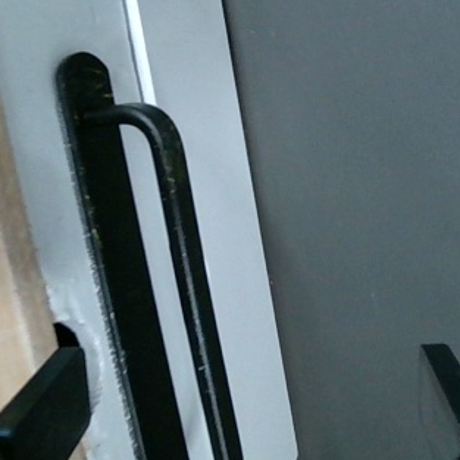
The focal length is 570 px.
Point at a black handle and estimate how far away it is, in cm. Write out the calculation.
Pixel: (96, 121)
Opposite edges: (109, 290), (206, 270)
Apparent size = √((206 - 109)² + (290 - 270)²) = 99 px
True size ≈ 3.7 cm
Depth = focal length · true size / apparent size = 570 · 3.7 / 99 = 21.3 cm
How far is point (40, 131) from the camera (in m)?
0.186
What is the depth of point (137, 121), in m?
0.201
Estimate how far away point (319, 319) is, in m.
0.373
